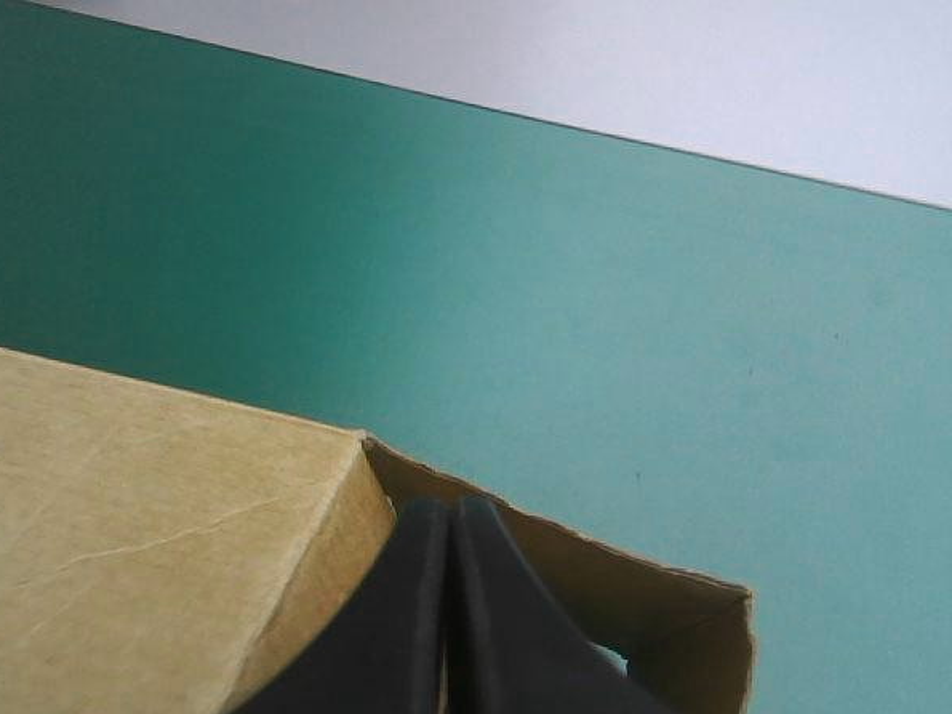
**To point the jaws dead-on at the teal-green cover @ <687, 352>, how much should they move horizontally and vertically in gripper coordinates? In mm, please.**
Right 135 mm; down 85 mm.

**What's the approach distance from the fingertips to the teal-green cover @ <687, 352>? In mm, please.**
~306 mm.

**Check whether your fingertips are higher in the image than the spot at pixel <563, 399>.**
No.

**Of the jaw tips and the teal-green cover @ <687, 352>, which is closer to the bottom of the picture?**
The jaw tips.

